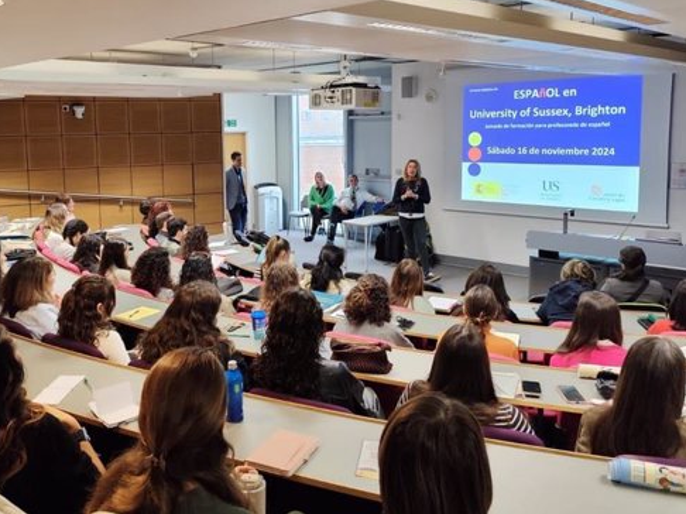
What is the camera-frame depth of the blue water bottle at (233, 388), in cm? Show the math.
Edge pixels: (233, 359), (235, 423)
Real span across the view: about 23.9 cm
Span in pixels = sqrt((235 - 233)^2 + (423 - 359)^2) = 64 px
Focal length: about 630 px
Distance = focal length * real span / span in pixels = 630 * 23.9 / 64 = 235.3 cm
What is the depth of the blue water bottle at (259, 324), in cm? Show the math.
Edge pixels: (258, 309), (258, 340)
Real span across the view: about 18.5 cm
Span in pixels = 340 - 309 = 31 px
Distance = focal length * real span / span in pixels = 630 * 18.5 / 31 = 376.0 cm
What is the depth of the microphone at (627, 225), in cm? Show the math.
Edge pixels: (634, 213), (620, 239)
Real span across the view: about 37.9 cm
Span in pixels = sqrt((634 - 620)^2 + (239 - 213)^2) = 30 px
Distance = focal length * real span / span in pixels = 630 * 37.9 / 30 = 795.9 cm
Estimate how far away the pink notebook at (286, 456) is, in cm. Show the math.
Edge pixels: (245, 461), (318, 440)
Real span across the view: about 25.4 cm
Span in pixels = sqrt((318 - 245)^2 + (461 - 440)^2) = 76 px
Distance = focal length * real span / span in pixels = 630 * 25.4 / 76 = 210.6 cm
